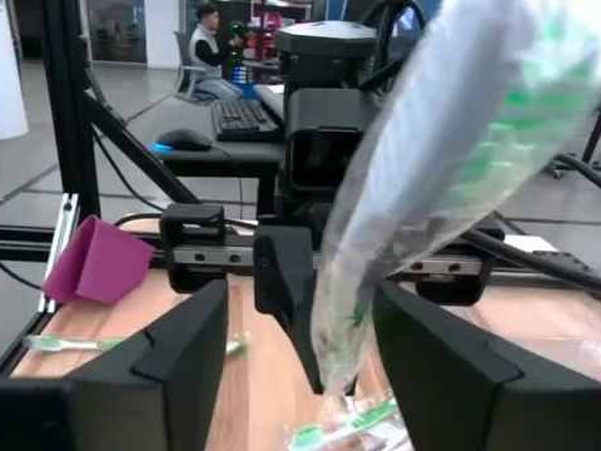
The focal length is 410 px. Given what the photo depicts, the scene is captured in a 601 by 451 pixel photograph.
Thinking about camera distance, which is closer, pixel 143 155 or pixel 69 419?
pixel 69 419

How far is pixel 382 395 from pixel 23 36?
247.53 inches

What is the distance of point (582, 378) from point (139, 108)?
14.059ft

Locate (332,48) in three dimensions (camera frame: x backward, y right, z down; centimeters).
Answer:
(-23.7, 1.8, -10.2)

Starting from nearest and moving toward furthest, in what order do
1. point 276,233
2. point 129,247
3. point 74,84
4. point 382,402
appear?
1. point 276,233
2. point 382,402
3. point 74,84
4. point 129,247

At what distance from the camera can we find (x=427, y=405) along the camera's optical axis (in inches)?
3.16

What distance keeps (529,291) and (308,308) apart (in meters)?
0.548

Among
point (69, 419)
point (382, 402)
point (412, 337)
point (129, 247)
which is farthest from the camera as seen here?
point (129, 247)

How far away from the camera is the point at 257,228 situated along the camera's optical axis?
20.8 centimetres

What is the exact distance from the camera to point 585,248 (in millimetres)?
2985

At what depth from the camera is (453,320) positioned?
0.084 metres

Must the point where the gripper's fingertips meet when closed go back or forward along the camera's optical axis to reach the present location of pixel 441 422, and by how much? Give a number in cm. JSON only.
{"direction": "back", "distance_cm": 3.4}

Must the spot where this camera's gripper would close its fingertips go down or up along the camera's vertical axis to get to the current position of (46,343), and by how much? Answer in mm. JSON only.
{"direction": "down", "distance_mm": 105}

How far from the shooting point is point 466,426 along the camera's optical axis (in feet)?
0.224

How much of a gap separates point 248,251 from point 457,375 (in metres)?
0.166

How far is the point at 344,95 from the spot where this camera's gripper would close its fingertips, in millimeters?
136

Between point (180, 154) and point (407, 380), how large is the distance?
82.9cm

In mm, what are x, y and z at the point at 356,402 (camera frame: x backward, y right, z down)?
(-380, 50, 163)

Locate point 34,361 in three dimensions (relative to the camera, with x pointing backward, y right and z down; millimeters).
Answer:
(-384, -268, 137)

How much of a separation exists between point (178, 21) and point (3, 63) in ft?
7.336

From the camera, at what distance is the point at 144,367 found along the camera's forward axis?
0.195 feet

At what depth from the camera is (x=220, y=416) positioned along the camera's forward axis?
359mm

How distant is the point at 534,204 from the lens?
12.167 ft

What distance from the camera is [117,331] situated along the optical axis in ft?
1.441

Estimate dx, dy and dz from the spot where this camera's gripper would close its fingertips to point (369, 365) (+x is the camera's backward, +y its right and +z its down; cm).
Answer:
(-33.0, 7.2, 12.9)

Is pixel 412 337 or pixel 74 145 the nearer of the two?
pixel 412 337

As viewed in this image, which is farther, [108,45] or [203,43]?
[108,45]
